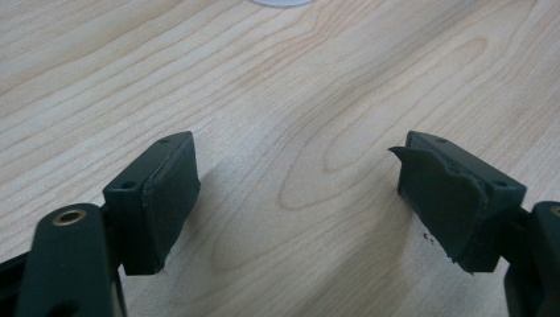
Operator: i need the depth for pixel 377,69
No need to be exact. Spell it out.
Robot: thirteen centimetres
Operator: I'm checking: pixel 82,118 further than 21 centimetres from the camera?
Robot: nope
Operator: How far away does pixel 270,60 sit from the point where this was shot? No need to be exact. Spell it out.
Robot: thirteen centimetres
